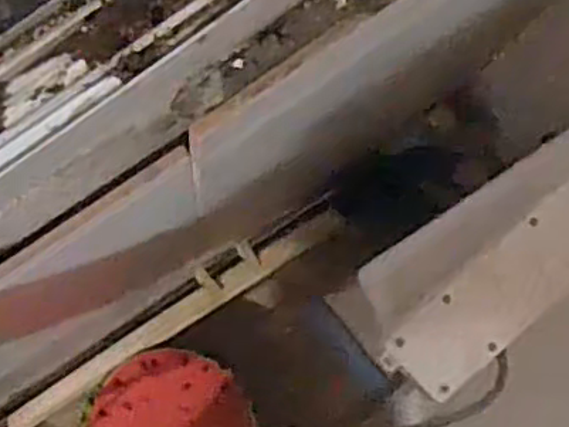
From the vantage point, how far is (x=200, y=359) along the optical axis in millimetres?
1052

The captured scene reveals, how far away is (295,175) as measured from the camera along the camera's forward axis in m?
1.007

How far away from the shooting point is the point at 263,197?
0.991 meters

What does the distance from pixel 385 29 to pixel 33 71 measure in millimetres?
632

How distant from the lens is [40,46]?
1.239ft

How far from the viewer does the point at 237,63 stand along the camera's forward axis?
0.414 meters

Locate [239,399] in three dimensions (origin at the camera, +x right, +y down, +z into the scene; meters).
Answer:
(-0.062, 0.244, 1.067)

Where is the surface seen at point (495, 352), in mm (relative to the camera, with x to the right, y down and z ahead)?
(126, 88, 543)

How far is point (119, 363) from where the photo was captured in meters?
1.026

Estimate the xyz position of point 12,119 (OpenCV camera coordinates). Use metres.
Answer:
(-0.128, -0.044, 0.369)

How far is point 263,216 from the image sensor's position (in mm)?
1003

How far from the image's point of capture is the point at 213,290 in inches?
39.77

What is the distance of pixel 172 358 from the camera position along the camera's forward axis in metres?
1.050
